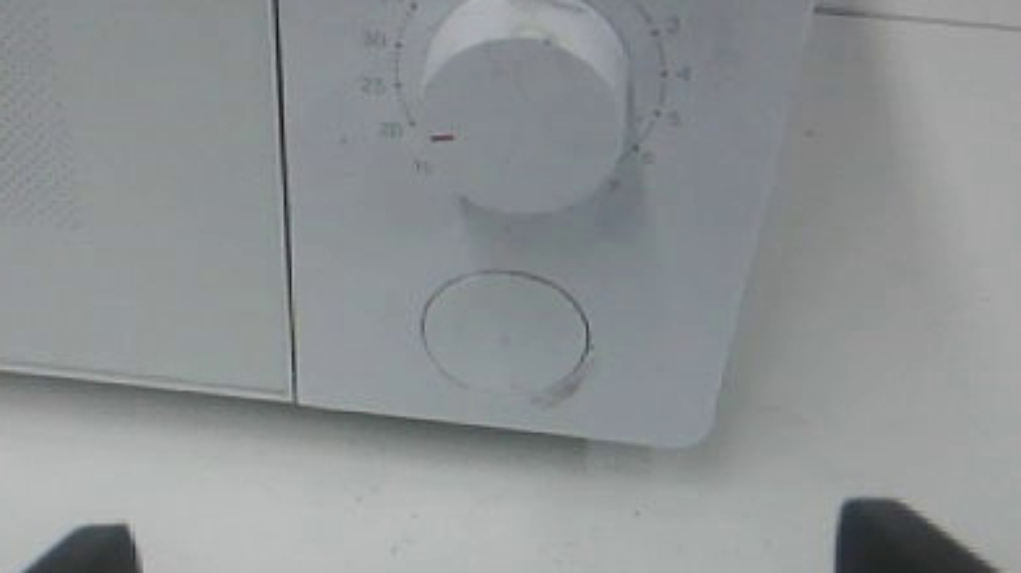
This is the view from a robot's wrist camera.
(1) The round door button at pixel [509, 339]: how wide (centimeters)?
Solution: 3.5cm
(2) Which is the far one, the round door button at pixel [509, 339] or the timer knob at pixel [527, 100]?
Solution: The round door button
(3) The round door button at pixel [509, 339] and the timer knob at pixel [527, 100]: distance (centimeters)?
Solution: 7.0cm
